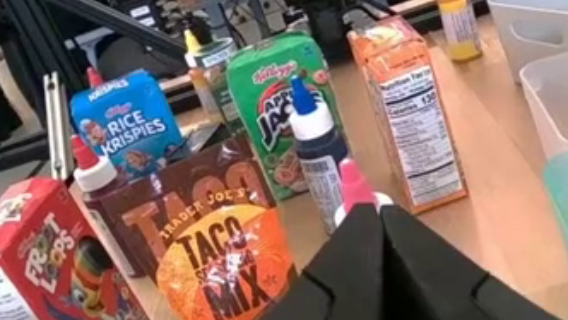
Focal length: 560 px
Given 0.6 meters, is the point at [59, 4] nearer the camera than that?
Nope
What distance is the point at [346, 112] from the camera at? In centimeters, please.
Roughly 58.8 centimeters
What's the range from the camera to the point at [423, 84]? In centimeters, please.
Roughly 34.2 centimeters
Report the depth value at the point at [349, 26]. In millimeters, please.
Roughly 739 millimeters
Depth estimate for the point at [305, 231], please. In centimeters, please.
Roughly 42.5 centimeters
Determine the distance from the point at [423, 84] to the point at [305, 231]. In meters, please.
Roughly 0.149 meters
